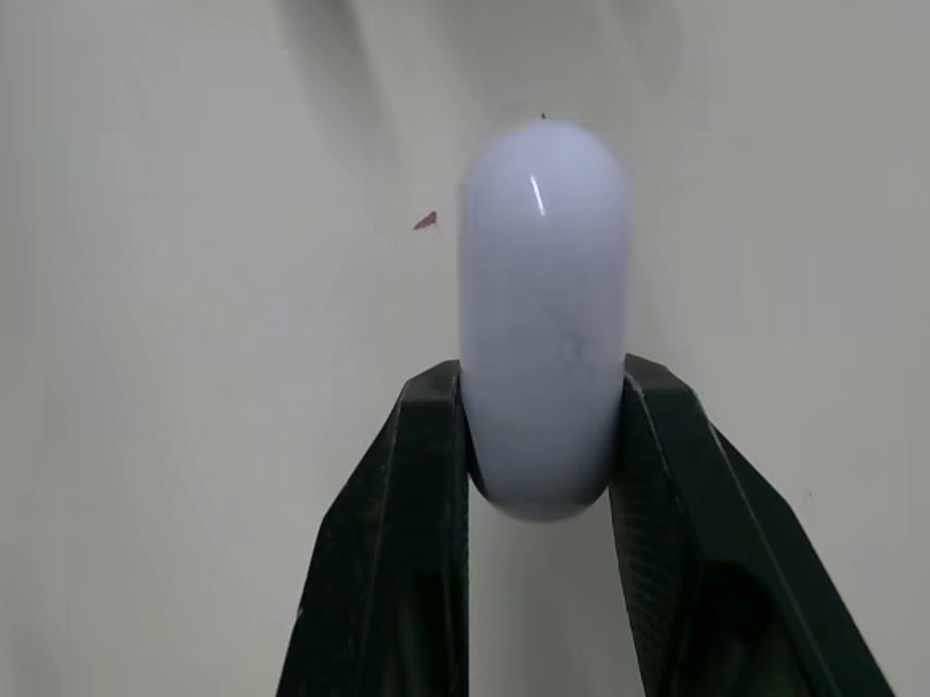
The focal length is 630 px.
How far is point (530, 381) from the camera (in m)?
0.073
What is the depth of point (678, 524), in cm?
6.3
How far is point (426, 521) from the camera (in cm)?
6.3
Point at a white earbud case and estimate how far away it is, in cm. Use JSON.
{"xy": [542, 297], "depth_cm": 7.1}
